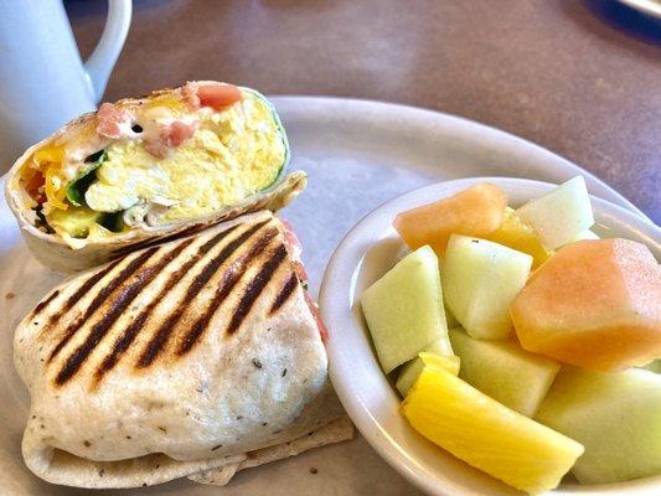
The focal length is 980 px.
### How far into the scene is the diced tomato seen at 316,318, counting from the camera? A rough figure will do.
About 33 cm from the camera.

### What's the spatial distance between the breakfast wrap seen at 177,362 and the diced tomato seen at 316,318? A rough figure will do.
5 cm or so.

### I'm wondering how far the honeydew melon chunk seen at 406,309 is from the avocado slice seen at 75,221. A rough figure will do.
Roughly 13 cm.

